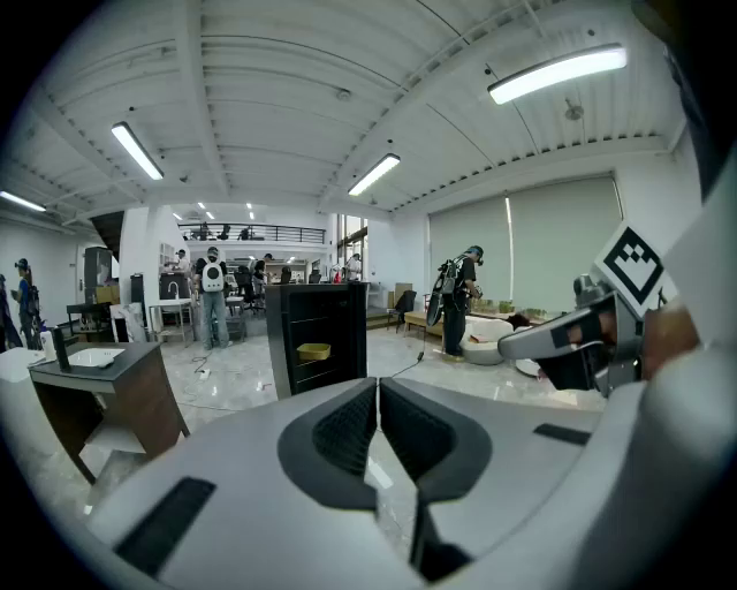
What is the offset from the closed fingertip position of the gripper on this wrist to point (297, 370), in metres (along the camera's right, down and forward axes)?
(-0.361, 0.315, 0.650)

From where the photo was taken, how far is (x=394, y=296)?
399.8 cm

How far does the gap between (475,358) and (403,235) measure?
10.288ft

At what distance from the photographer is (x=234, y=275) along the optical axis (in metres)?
3.224

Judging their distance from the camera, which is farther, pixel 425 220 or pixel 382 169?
pixel 425 220

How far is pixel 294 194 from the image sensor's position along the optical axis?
3200mm

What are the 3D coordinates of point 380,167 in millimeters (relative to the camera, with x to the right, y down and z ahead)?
(123, -1653, 1976)

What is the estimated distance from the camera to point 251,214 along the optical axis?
3.757 m

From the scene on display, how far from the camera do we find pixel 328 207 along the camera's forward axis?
140.07 inches

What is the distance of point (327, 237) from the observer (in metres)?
5.064

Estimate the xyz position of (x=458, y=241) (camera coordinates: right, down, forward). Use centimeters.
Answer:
(172.4, -103.7, 313.1)

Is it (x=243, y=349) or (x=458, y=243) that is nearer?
(x=243, y=349)

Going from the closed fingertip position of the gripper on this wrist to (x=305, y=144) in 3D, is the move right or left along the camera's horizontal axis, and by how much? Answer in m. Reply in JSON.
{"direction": "left", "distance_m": 0.884}

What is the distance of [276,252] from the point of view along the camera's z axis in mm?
4250

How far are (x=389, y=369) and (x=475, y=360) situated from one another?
112.3cm

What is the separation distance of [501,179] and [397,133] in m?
1.802

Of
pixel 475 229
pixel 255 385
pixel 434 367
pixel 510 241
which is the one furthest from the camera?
pixel 475 229

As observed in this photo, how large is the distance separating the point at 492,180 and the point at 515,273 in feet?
5.179

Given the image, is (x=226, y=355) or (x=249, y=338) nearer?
(x=226, y=355)

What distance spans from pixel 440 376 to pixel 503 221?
8.741 feet

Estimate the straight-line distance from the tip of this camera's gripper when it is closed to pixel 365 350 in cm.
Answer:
83.7

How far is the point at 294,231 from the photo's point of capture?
14.706 ft

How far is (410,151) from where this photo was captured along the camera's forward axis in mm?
2028

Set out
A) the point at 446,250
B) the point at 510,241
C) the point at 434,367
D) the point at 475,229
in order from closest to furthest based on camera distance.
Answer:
the point at 434,367 < the point at 510,241 < the point at 475,229 < the point at 446,250

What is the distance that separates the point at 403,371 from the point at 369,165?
9.909 feet

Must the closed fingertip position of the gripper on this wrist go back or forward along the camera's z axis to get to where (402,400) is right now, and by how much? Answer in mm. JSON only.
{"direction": "back", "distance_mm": 24}

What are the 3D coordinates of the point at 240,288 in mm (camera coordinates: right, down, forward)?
(-2924, -120, 3345)
